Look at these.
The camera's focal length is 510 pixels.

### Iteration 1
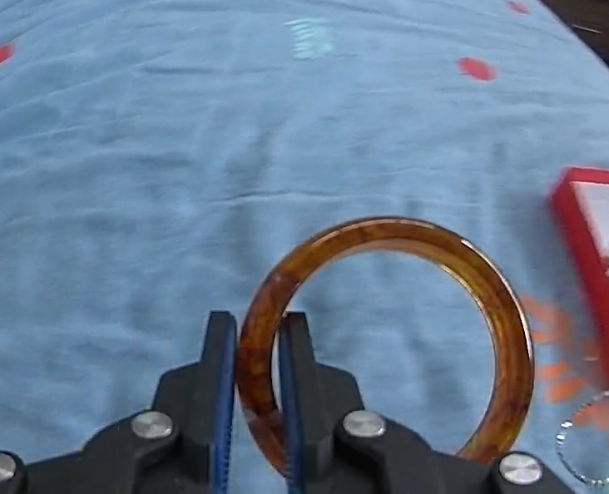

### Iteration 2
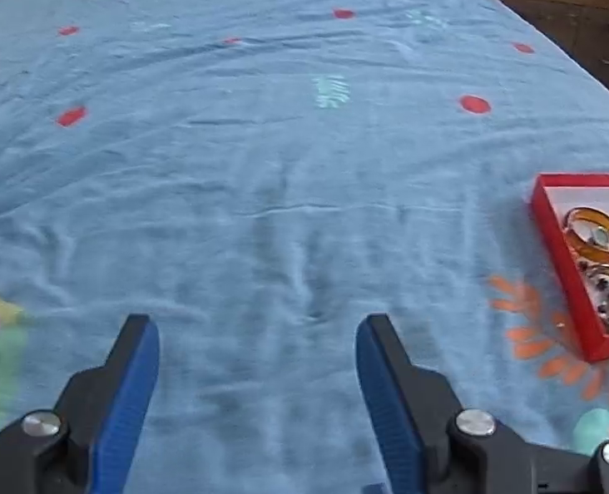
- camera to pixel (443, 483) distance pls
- ~7.5 cm
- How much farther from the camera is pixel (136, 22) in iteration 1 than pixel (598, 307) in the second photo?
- 10.1 cm
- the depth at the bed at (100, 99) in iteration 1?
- ~41.6 cm
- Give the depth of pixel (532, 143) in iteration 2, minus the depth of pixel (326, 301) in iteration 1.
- 25.6 cm
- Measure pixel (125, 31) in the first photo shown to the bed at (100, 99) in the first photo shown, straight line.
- ~12.9 cm
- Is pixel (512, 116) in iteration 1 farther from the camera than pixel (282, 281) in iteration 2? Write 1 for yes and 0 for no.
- 1
